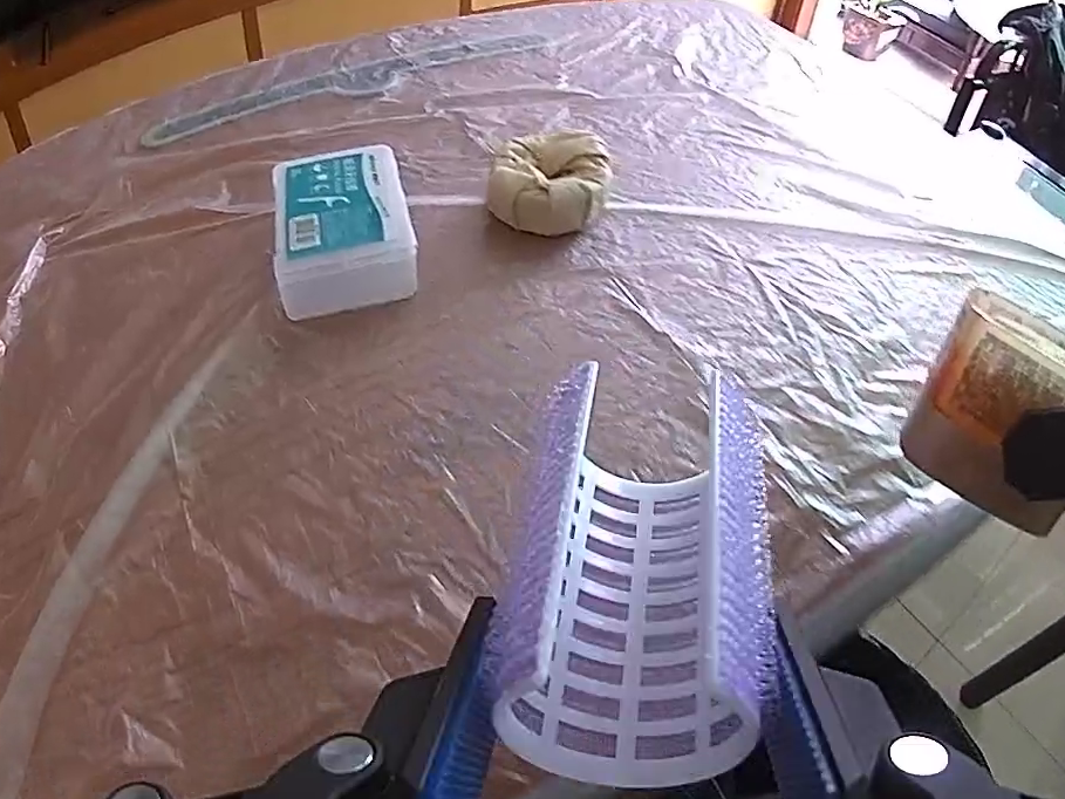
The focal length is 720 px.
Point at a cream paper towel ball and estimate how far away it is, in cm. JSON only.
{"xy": [546, 185], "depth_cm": 28.4}
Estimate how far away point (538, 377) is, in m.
0.253
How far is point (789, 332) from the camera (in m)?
0.287
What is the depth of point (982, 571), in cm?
123.5
